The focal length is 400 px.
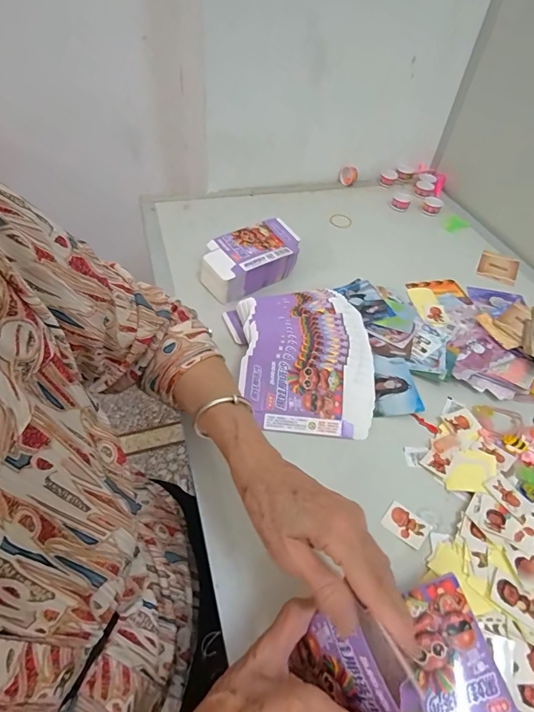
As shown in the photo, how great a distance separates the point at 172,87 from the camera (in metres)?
0.801

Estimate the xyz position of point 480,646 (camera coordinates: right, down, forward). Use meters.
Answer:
(0.163, 0.221, 0.306)

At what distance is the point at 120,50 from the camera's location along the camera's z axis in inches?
30.07

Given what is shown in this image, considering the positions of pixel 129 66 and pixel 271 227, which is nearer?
pixel 271 227

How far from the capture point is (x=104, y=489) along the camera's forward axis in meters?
0.279

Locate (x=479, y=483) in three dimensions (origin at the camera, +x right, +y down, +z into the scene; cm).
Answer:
(21.8, 13.1, 41.3)

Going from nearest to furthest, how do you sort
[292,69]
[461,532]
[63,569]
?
1. [63,569]
2. [461,532]
3. [292,69]

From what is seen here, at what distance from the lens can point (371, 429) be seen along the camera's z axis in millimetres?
460

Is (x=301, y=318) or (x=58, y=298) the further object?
(x=301, y=318)

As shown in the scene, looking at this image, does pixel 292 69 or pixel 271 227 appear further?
pixel 292 69

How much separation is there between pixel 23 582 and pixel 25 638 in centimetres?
3.3

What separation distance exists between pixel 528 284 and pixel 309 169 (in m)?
0.476

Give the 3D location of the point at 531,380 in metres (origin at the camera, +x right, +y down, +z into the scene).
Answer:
(0.329, 0.030, 0.499)

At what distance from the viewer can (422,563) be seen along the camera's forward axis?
14.46 inches

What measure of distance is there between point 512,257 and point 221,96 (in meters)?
0.635

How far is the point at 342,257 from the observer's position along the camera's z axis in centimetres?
66.1

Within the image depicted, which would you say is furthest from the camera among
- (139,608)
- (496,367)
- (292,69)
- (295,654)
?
(292,69)

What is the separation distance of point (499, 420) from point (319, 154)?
62.8cm

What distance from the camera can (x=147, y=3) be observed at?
71.1 centimetres

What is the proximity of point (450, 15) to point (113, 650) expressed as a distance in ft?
2.986

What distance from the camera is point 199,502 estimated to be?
1.283 feet

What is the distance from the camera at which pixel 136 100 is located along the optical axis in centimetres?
81.7

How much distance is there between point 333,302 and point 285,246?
13.0 cm
